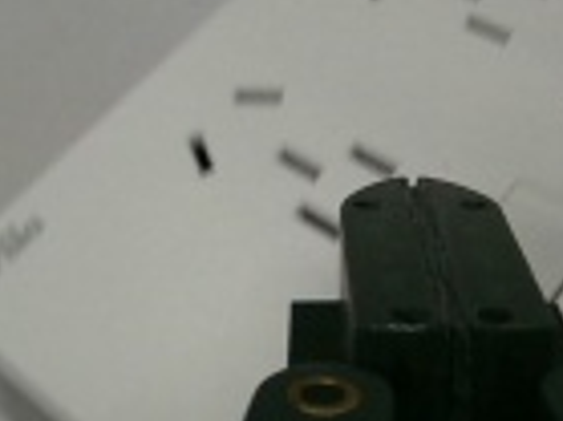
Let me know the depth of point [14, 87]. 0.185 meters
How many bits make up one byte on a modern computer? One byte is made up of eight bits.
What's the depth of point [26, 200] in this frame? 0.136 meters
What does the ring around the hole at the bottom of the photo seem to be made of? It seems to be made of a brass-coloured metal.
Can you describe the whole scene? A black gripper reaches in from the lower right over a pale, flat surface. Several small grey and black rectangular pieces are scattered across it, and the picture is rather blurry.
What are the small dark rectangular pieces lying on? They are lying on a pale, flat surface.
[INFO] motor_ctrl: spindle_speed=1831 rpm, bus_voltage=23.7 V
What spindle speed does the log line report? The log line reports a spindle speed of 1831 rpm.
